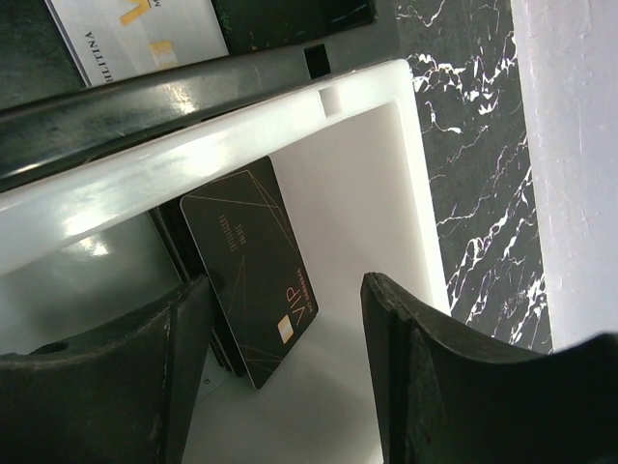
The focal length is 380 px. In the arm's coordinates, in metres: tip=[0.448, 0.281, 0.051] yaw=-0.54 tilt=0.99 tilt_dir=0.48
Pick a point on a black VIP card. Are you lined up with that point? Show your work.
Black VIP card: pixel (237, 217)
Spot straight below the gripper: (256, 270)
Error right in the image ~ -0.009 m
Error up in the image ~ 0.023 m
Image right, in the arm's axes = (cos(yaw), sin(yaw)) = (cos(-0.54), sin(-0.54)) = (0.858, -0.514)
Image up, in the arm's axes = (-sin(yaw), cos(yaw)) = (0.514, 0.858)
Move = error right * image right + error up * image up = -0.009 * (0.858, -0.514) + 0.023 * (0.514, 0.858) = (0.004, 0.024) m
New position = tip + move = (0.448, 0.281) + (0.004, 0.024) = (0.452, 0.305) m
Distance to move = sqrt(0.004**2 + 0.024**2) = 0.024 m
Lined up (within 0.02 m)? 0.024 >= 0.02, so no
